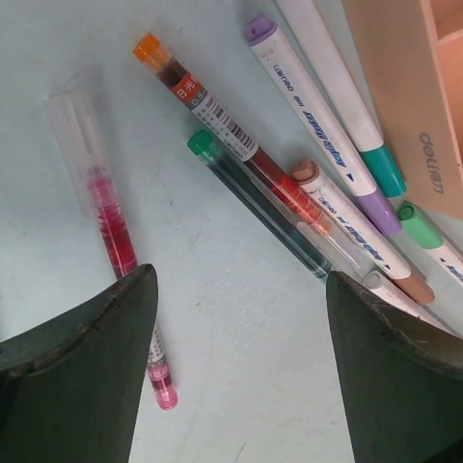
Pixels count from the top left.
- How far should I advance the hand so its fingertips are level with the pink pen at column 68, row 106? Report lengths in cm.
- About 4 centimeters
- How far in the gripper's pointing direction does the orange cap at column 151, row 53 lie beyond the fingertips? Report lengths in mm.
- About 57 millimeters
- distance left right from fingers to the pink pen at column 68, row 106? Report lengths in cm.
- Left by 6 centimeters
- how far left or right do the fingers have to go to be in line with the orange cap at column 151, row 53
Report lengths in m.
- Left by 0.03 meters
